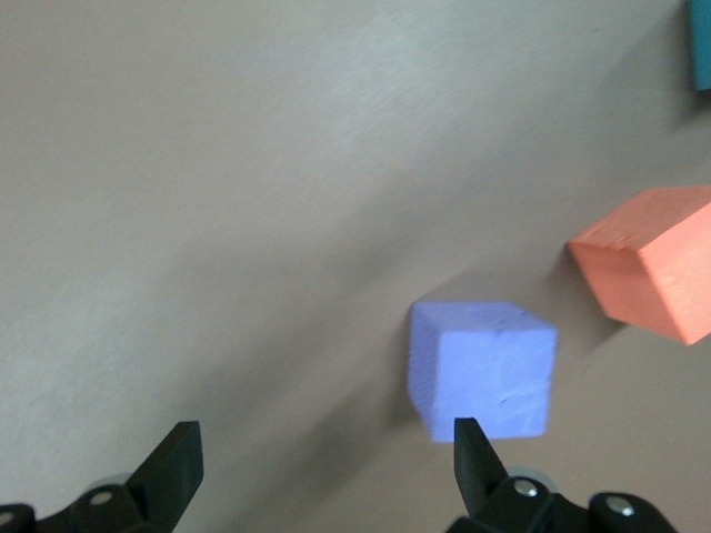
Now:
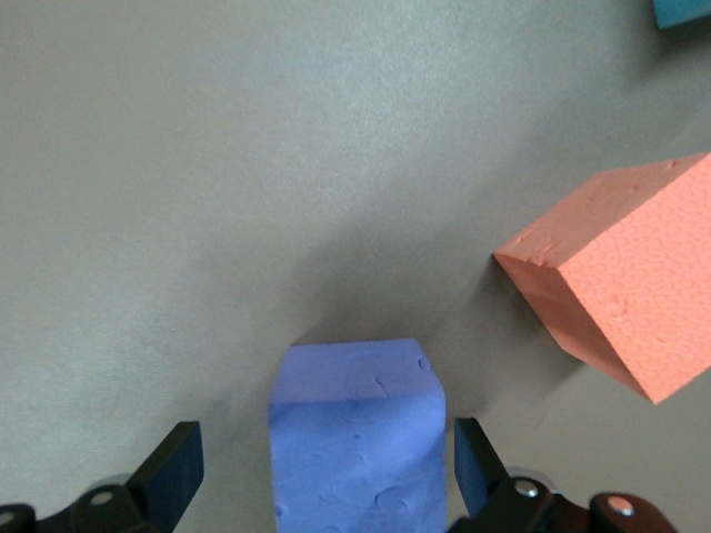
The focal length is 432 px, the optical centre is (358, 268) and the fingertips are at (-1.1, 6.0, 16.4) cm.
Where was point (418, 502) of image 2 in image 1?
[531, 407]
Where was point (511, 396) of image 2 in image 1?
[567, 350]
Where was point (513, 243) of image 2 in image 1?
[586, 235]
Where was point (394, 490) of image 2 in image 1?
[516, 397]
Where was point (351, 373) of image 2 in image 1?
[480, 318]
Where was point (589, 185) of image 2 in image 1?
[641, 198]
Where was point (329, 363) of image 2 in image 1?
[457, 312]
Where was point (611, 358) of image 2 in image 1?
[660, 314]
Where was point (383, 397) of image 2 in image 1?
[514, 332]
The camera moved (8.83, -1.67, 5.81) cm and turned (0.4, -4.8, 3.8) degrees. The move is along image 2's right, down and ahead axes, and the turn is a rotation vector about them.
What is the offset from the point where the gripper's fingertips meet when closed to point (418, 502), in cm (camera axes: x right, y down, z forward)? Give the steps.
In image 1: (531, 407)
Lens distortion: small
Corrected for the turn = (531, 407) rotated by (-0.4, 4.8, -3.8) degrees = (584, 402)
Shift in x = 584 - 418 = 166 px
Pixels from centre = 584 - 358 = 226 px
Depth = (focal length * move right - pixels from centre * move ahead) / shift = (432 * 8.83 - 226 * 5.81) / 166 = (3814.56 - 1313.06) / 166 = 2501.5 / 166 = 15.1 cm
Right of the camera = (x - centre x) * depth / focal length = (418 - 358) * 15.1 / 432 = 2.1 cm
Down from the camera = (y - centre y) * depth / focal length = (502 - 268) * 15.1 / 432 = 8.2 cm
Offset = (right, down, depth) - fingertips = (2.1, 8.2, 15.1) - (-1.1, 6.0, 16.4) = (3.2, 2.2, -1.3) cm
Between the fingers? no
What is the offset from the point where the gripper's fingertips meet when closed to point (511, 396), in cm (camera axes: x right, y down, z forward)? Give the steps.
In image 1: (567, 350)
Lens distortion: small
Corrected for the turn = (567, 350) rotated by (-0.4, 4.8, -3.8) degrees = (619, 341)
Shift in x = 619 - 511 = 108 px
Pixels from centre = 619 - 358 = 261 px
Depth = (focal length * move right - pixels from centre * move ahead) / shift = (432 * 8.83 - 261 * 5.81) / 108 = (3814.56 - 1516.41) / 108 = 2298.15 / 108 = 21.3 cm
Right of the camera ≈ 7.6 cm
Down from the camera ≈ 6.4 cm
Offset = (right, down, depth) - fingertips = (7.6, 6.4, 21.3) - (-1.1, 6.0, 16.4) = (8.7, 0.4, 4.9) cm
Between the fingers? no
